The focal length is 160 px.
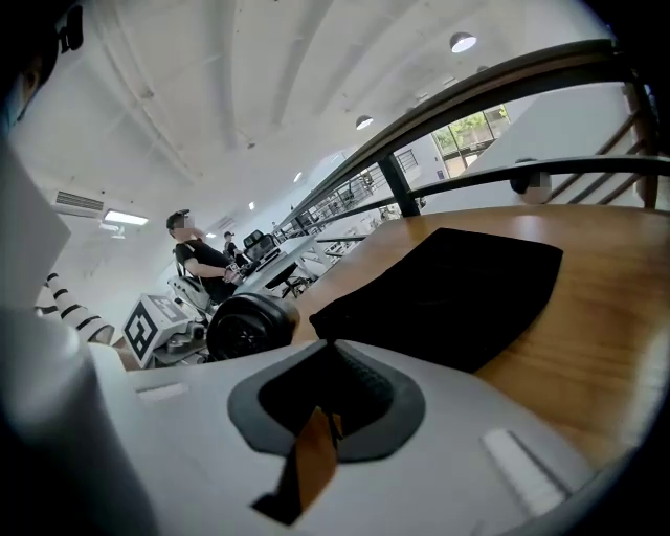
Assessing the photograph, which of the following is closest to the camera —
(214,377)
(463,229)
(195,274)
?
(214,377)

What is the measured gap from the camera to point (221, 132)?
2.704 metres

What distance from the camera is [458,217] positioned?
33.7 cm

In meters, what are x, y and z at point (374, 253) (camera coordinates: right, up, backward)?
(0.123, 0.027, -0.448)

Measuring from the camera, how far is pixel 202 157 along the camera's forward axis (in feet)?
9.233

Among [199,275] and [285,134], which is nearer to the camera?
[199,275]

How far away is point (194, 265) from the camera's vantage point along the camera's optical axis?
117.0 centimetres

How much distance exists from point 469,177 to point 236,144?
188.60 inches

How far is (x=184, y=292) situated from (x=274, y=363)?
1.608m

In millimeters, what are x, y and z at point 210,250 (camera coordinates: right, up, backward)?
(-1238, 130, -1405)

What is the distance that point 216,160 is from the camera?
306.0cm

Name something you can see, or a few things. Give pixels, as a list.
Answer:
- cloth bag (450, 294)

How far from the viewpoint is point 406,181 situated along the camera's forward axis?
1.698 ft

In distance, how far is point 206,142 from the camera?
2.662m

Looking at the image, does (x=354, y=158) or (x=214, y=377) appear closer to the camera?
(x=214, y=377)

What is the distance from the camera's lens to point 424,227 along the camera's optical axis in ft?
1.318

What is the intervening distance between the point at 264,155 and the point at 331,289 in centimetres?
474.1

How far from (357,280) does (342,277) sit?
0.197 feet
